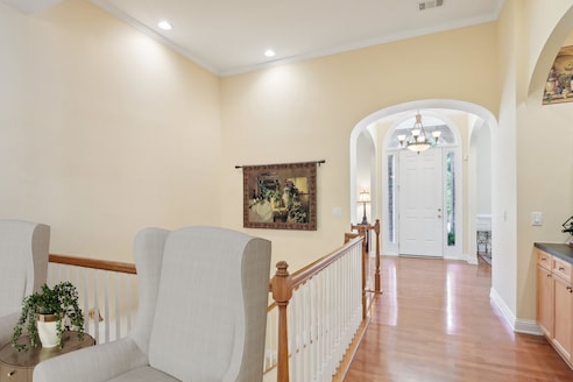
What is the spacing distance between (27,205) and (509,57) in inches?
186

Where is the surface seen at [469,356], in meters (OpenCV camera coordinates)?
(1.56, 1.41, 2.71)

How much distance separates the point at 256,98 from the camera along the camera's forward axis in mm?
4904

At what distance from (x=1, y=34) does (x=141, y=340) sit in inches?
108

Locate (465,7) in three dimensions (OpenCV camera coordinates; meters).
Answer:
(1.95, -2.00, 3.48)

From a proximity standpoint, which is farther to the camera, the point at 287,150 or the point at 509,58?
the point at 287,150

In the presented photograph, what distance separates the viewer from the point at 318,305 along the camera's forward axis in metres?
2.20

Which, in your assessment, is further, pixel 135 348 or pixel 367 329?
pixel 367 329

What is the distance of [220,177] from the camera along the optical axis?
204 inches

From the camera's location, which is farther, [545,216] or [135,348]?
[545,216]

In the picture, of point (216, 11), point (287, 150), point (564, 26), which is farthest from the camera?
point (287, 150)

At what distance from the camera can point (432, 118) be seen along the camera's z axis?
7.10m

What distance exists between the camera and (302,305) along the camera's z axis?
2036 mm

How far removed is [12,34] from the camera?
2644 mm

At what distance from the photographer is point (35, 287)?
6.92ft

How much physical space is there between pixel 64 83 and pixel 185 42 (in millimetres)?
1693

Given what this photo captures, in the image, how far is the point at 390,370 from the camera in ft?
8.27

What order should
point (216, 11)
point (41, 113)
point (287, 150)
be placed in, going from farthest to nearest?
point (287, 150) > point (216, 11) > point (41, 113)

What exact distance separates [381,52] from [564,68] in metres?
1.90

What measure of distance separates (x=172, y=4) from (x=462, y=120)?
19.3ft

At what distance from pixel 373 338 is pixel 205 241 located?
7.55 ft

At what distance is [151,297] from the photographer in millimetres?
1716

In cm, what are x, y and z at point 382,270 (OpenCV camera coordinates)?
(176, 146, 583)
